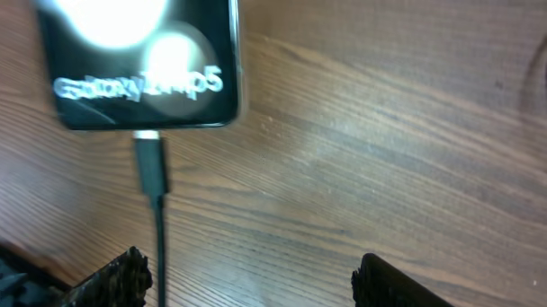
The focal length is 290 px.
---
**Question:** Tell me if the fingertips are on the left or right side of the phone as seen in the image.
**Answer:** right

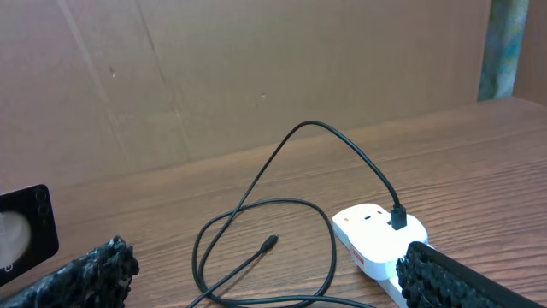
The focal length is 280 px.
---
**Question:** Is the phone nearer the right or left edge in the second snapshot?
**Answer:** left

